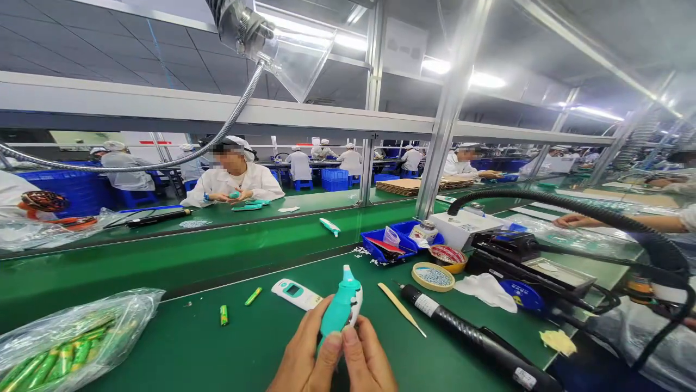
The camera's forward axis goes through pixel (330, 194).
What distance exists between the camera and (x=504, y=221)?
618 millimetres

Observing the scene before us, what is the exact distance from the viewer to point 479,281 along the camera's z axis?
35.9cm

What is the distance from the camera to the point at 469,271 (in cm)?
40.1

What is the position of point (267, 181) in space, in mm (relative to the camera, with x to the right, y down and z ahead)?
(-400, -111, 1067)

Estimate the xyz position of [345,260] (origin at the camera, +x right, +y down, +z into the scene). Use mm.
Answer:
(42, 238, 457)

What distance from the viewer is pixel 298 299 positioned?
1.086 ft

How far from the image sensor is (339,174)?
339.8 centimetres

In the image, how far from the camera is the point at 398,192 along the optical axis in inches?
45.32

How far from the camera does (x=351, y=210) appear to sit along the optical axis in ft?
2.75

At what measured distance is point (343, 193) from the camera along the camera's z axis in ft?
3.72

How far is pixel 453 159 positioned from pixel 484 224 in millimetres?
1507

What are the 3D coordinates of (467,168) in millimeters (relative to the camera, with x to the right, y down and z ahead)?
(1514, -371, 1849)

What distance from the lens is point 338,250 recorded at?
0.49 meters
